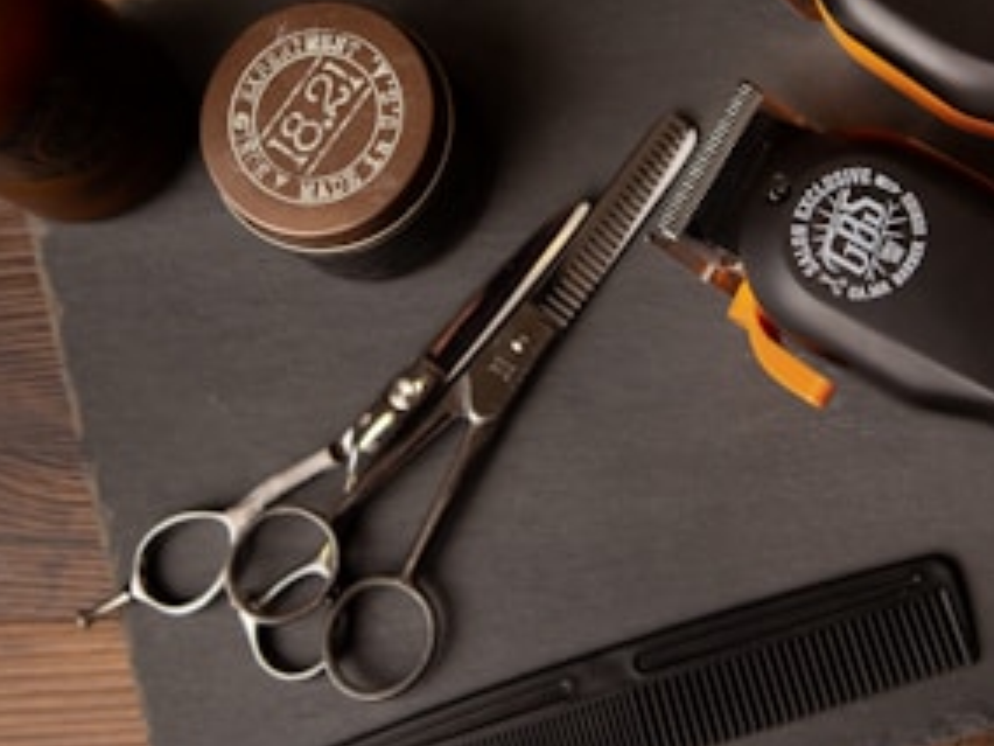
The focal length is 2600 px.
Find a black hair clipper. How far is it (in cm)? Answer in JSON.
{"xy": [978, 323], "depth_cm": 56.8}
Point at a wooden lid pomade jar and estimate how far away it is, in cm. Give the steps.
Position in the image: (337, 141)
Opposite edges: (236, 40), (446, 243)
Apparent span = √((446 - 236)² + (243 - 40)²) = 292 px
Actual span ≈ 6.8 cm
Depth = focal length × actual span / apparent span = 2600 × 6.8 / 292 = 60.5 cm
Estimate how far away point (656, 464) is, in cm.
63.4
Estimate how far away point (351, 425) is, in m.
0.64
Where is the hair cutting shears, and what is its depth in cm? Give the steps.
Position in the image: (376, 453)
Opposite edges: (243, 628), (691, 131)
Apparent span = √((691 - 243)² + (628 - 131)²) = 669 px
Actual span ≈ 16.3 cm
Depth = focal length × actual span / apparent span = 2600 × 16.3 / 669 = 63.3 cm
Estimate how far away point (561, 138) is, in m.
0.65
